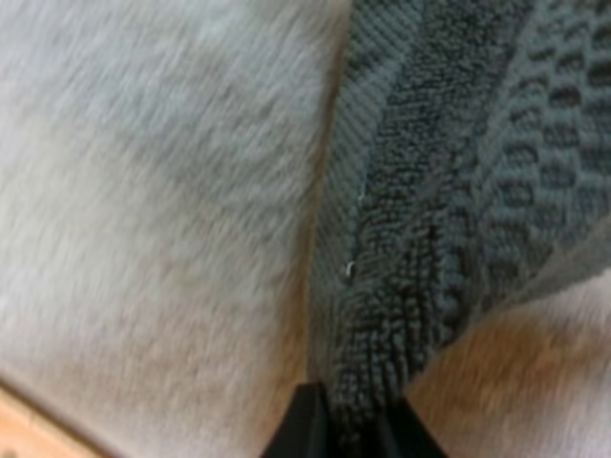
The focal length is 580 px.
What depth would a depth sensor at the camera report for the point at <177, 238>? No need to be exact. 7 in.
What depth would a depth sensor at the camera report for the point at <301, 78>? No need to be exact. 7 in.
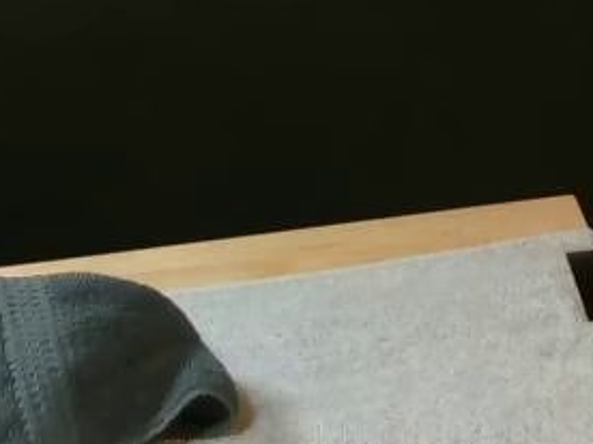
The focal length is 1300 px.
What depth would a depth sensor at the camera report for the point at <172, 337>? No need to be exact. 24 in.
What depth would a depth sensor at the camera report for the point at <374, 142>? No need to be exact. 43 in.
